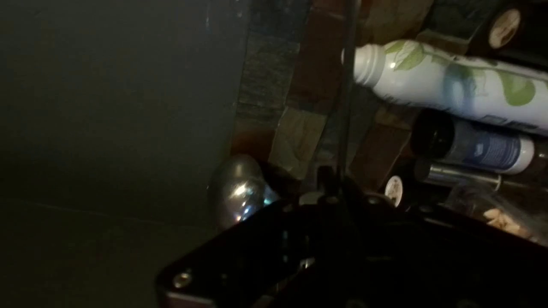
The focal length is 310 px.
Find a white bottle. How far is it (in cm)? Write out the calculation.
Pixel: (489, 91)
Opposite edges: (447, 111), (459, 56)
Size in the image = sqrt((459 - 447)^2 + (111 - 56)^2) = 56 px
True size ≈ 4.5 cm
Distance = focal length * true size / size in the image = 310 * 4.5 / 56 = 24.9 cm
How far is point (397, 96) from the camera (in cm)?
25.5
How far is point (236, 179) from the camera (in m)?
0.333
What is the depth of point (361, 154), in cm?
36.7
